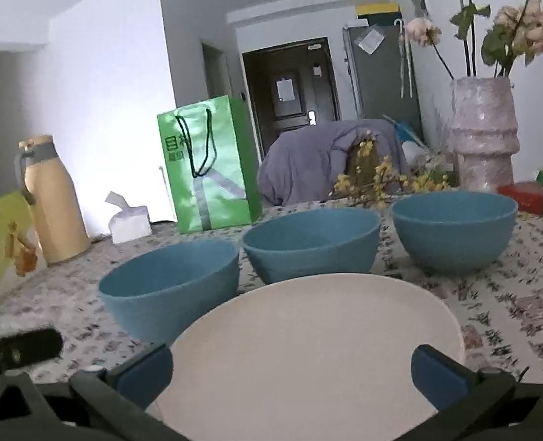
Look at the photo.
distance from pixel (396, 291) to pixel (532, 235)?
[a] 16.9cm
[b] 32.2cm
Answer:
b
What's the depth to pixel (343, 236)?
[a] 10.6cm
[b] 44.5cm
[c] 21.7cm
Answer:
b
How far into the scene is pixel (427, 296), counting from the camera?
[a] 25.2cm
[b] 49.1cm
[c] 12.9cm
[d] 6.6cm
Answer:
a
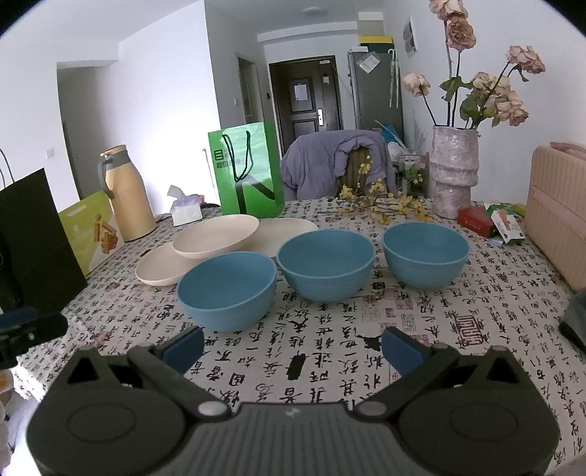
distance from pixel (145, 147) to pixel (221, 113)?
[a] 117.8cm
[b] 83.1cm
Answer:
a
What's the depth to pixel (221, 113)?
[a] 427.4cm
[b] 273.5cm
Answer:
b
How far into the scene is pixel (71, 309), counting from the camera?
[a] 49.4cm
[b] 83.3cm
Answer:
a
